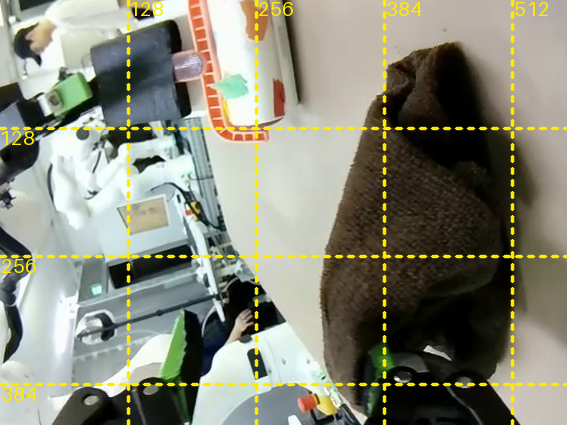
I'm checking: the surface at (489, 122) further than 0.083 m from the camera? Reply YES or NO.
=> YES
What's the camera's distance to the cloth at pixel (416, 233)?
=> Approximately 0.121 m
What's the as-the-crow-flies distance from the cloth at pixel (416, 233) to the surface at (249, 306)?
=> Approximately 2.469 m
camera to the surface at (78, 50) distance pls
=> Approximately 4.929 m
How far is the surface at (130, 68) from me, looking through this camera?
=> Approximately 0.315 m
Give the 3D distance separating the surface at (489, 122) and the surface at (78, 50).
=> Approximately 6.038 m
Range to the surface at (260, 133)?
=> Approximately 0.331 m
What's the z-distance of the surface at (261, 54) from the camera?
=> Approximately 0.291 m
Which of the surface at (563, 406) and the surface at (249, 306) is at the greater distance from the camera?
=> The surface at (249, 306)
